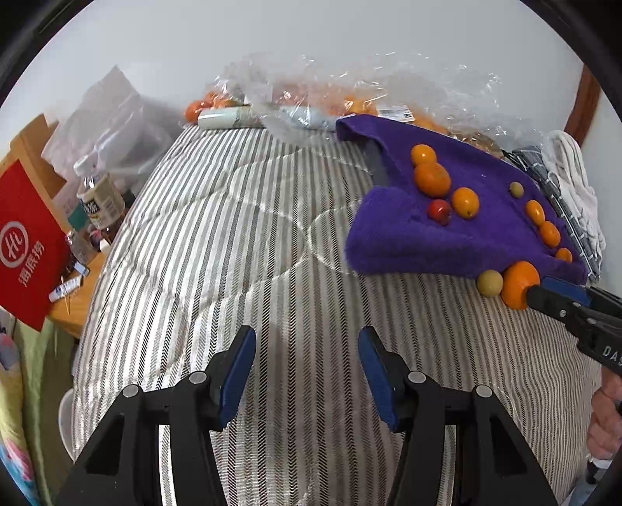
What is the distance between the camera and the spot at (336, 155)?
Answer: 24.5 centimetres, roughly.
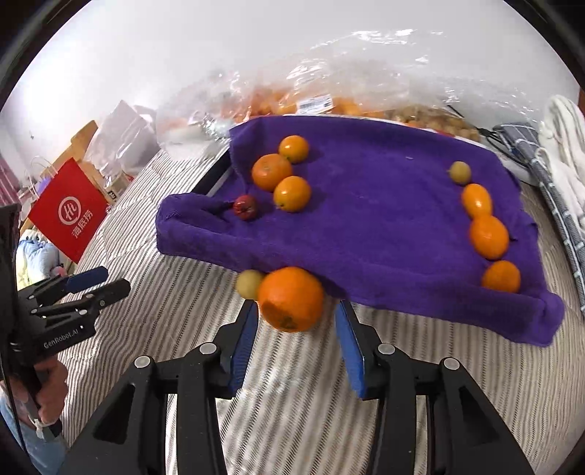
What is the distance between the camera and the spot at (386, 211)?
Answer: 18.8 centimetres, roughly.
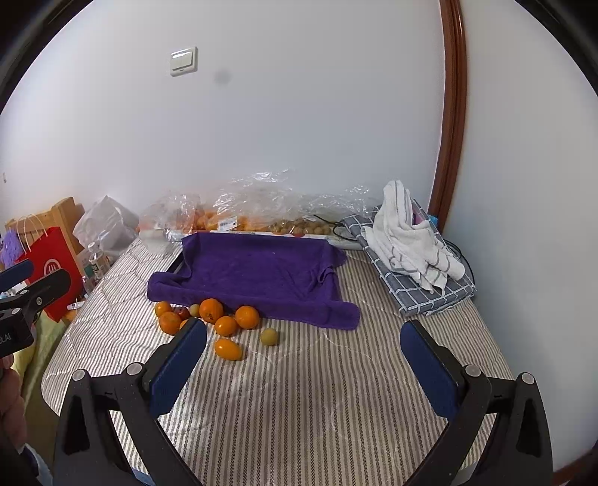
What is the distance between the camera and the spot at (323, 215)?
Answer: 60.6 centimetres, roughly.
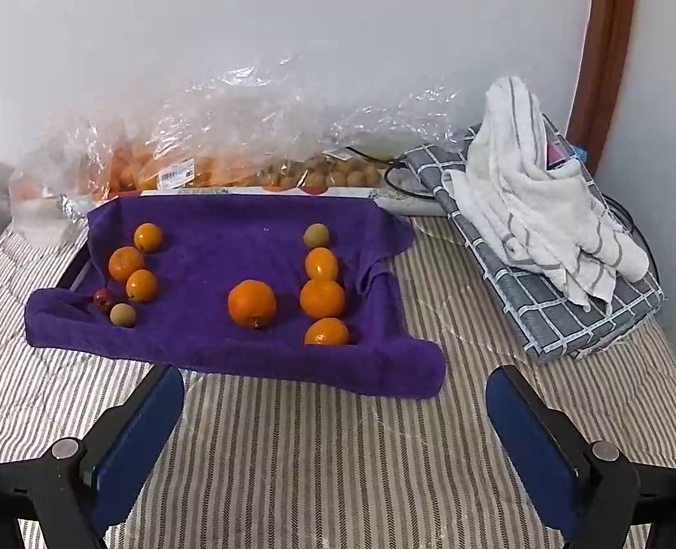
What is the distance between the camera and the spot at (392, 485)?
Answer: 24.5 centimetres, roughly.
